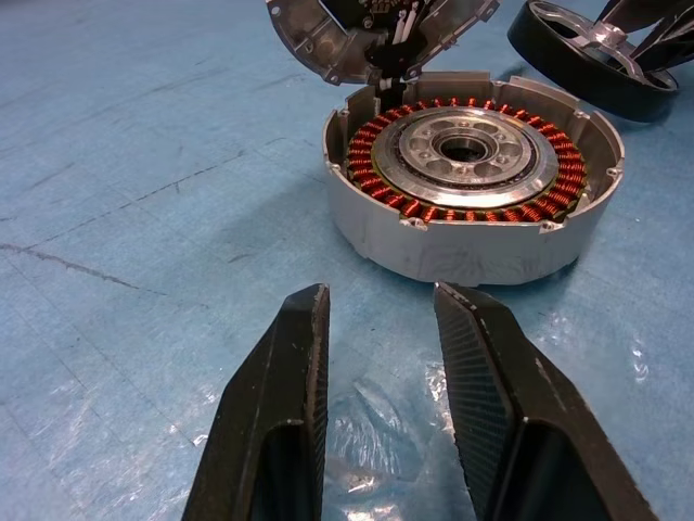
Q: Pick the farther one: the spot at pixel (49,413) or the spot at pixel (193,160).
A) the spot at pixel (49,413) B) the spot at pixel (193,160)
A: B
Q: Roughly how far is the spot at pixel (673,61) from the spot at pixel (193,160) in the actual scene?
A) 856 millimeters B) 226 millimeters C) 440 millimeters
A: B
Q: I'm checking: the spot at pixel (141,481) further than 60 millimeters from the camera?
A) No B) Yes
A: B
Q: Which sits in front relative to the camera, the spot at pixel (673,61) or the spot at pixel (209,29)?
A) the spot at pixel (209,29) B) the spot at pixel (673,61)
A: B
Q: Determine the distance from the spot at pixel (137,267) to the spot at pixel (200,371).
A) 110 millimeters B) 51 millimeters C) 24 millimeters D) 238 millimeters
A: B
Q: How far would I have to move to get from the spot at pixel (141,481) to the spot at pixel (49,413) in a straight line?
A) 35 millimeters B) 24 millimeters
A: A
Q: Compared with the spot at pixel (200,371), is the spot at pixel (137,267) farther from the camera?
A) No B) Yes
A: B
